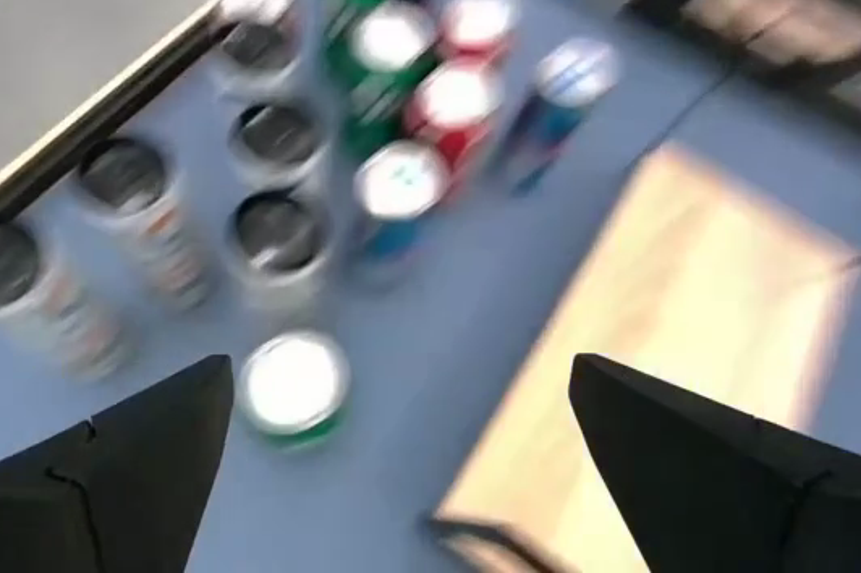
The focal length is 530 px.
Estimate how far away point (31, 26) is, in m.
1.51
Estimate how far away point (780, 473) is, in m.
0.06
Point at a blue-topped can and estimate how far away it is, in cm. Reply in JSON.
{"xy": [402, 178], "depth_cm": 33.2}
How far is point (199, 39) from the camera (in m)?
0.52
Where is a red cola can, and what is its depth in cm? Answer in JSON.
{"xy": [458, 96], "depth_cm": 37.7}
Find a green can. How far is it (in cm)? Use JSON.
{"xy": [390, 57], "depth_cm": 38.8}
